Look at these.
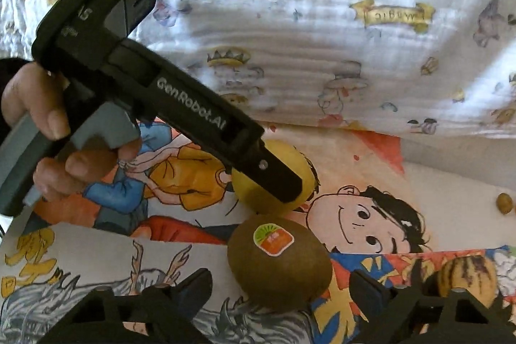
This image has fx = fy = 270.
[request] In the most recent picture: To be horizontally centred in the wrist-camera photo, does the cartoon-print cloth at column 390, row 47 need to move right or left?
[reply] Left.
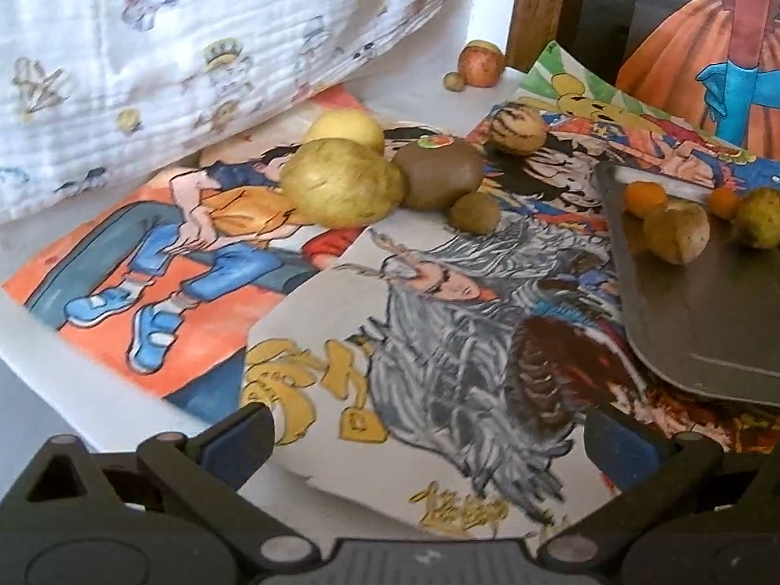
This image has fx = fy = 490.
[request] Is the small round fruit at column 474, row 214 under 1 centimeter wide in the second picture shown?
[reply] No.
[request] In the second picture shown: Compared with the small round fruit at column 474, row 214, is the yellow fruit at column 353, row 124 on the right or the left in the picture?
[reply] Left.
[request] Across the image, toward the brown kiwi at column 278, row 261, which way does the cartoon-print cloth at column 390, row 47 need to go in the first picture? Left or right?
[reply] Left.
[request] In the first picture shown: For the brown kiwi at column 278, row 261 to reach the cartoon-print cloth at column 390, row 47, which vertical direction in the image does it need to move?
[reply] Up.
